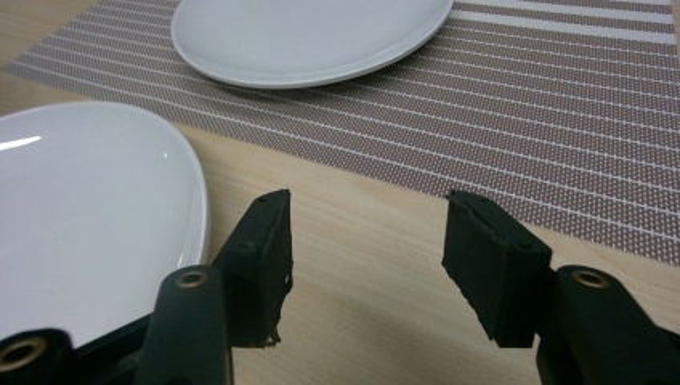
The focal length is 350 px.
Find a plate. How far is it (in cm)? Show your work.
Position in the image: (259, 44)
Opposite edges: (174, 44), (422, 44)
Size in the image = 422 - 174 = 248 px
Physical size: about 16.1 cm
Depth = focal length * physical size / size in the image = 350 * 16.1 / 248 = 22.7 cm
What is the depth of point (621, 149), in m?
0.167
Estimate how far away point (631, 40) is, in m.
0.211
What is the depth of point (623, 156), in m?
0.165
